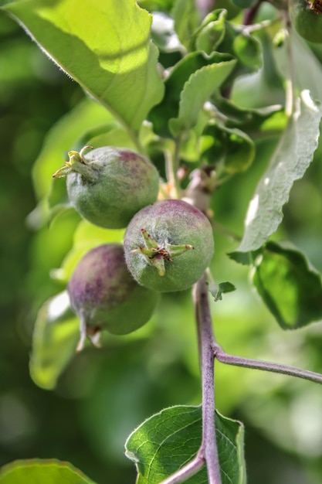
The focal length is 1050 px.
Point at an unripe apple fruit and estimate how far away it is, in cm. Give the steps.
Position in the image: (110, 184)
Edge pixels: (52, 175), (157, 191)
Apparent span = √((157 − 52)² + (191 − 175)²) = 106 px
Real span ≈ 2.8 cm
Distance from the camera = focal length × real span / apparent span = 1050 × 2.8 / 106 = 27.7 cm
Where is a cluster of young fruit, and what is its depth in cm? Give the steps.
Position in the image: (144, 247)
Edge pixels: (121, 148), (138, 327)
Apparent span = √((138 − 121)² + (327 − 148)²) = 180 px
Real span ≈ 4.8 cm
Distance from the camera = focal length × real span / apparent span = 1050 × 4.8 / 180 = 28.0 cm
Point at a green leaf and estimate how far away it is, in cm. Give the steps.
Position in the image: (53, 341)
Edge pixels: (43, 387), (64, 291)
Apparent span = √((64 − 43)² + (387 − 291)²) = 98 px
Real span ≈ 3.5 cm
Distance from the camera = focal length × real span / apparent span = 1050 × 3.5 / 98 = 37.5 cm
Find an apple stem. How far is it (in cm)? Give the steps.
Position in the image: (206, 380)
Edge pixels: (201, 278), (212, 482)
Apparent span = √((212 − 201)² + (482 − 278)²) = 204 px
Real span ≈ 5.2 cm
Distance from the camera = focal length × real span / apparent span = 1050 × 5.2 / 204 = 26.8 cm
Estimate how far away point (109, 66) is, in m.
0.287
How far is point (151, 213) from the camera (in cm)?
27.0
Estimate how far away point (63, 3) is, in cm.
26.5
